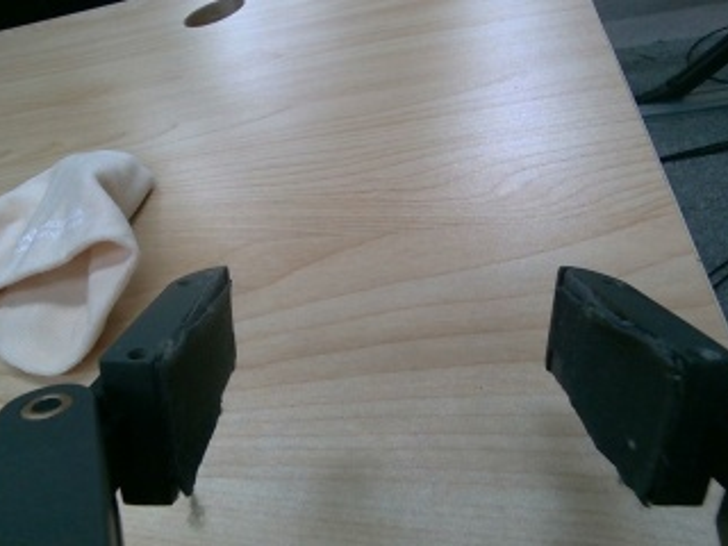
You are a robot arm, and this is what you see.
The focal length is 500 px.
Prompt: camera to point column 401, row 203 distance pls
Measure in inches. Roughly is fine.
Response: That's 7 in.

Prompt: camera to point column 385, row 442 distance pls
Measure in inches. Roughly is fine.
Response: That's 5 in.

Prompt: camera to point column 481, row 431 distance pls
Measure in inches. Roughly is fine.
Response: That's 5 in.

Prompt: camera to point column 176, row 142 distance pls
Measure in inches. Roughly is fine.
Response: That's 10 in.

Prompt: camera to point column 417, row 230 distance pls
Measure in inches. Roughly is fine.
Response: That's 7 in.

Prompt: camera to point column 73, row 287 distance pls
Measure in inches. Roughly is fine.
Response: That's 8 in.

